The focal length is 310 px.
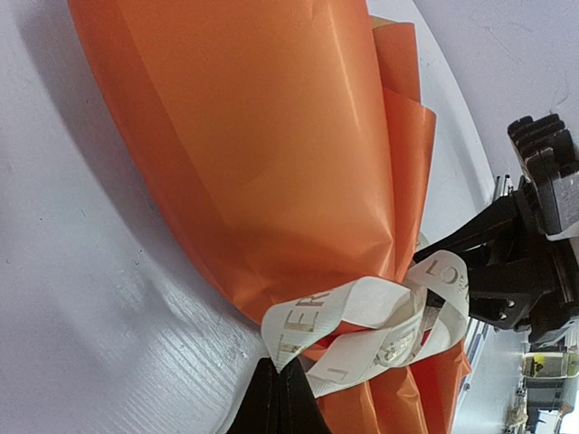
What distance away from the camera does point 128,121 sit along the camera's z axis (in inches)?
3.75

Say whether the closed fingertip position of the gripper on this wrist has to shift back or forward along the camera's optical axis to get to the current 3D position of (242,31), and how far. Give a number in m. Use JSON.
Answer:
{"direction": "back", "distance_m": 0.019}

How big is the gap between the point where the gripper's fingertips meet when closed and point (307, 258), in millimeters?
41

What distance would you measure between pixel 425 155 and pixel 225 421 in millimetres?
169

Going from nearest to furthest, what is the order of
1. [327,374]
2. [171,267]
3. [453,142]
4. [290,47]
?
1. [290,47]
2. [327,374]
3. [171,267]
4. [453,142]

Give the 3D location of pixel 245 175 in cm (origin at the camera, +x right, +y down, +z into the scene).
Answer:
(-1.2, -1.1, 9.8)

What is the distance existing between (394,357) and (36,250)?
16.9 centimetres

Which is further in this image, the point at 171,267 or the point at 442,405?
the point at 442,405

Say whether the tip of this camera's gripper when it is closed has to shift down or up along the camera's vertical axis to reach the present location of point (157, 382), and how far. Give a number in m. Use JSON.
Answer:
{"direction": "down", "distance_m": 0.031}

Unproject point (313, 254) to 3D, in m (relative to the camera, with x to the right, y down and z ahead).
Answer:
(0.012, 0.016, 0.112)

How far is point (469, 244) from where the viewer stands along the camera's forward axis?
0.558ft

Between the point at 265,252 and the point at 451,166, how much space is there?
0.371 m

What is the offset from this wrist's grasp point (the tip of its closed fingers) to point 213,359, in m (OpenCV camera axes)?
(-0.036, 0.025, 0.052)

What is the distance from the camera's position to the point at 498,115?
1.623 feet

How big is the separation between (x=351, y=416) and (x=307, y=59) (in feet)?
0.592

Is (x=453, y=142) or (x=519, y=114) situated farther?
(x=519, y=114)

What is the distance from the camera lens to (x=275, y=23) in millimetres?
74

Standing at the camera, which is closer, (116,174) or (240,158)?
(240,158)

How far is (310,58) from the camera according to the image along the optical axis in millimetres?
80

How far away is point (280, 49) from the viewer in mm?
78

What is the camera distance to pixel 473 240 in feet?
0.552

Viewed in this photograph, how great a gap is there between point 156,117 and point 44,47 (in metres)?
0.100

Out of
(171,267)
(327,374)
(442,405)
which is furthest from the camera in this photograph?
(442,405)

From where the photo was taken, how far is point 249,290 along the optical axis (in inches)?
4.98

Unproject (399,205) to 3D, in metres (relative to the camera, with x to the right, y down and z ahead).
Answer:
(0.049, -0.002, 0.121)

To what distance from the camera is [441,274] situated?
0.143 meters

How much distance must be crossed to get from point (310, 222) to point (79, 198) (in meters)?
0.103
